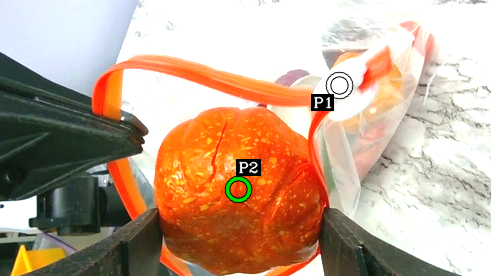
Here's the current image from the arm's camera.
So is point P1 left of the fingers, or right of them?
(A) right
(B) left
(A)
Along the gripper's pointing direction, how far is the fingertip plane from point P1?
1.6 cm
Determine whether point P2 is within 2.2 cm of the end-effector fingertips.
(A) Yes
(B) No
(B)
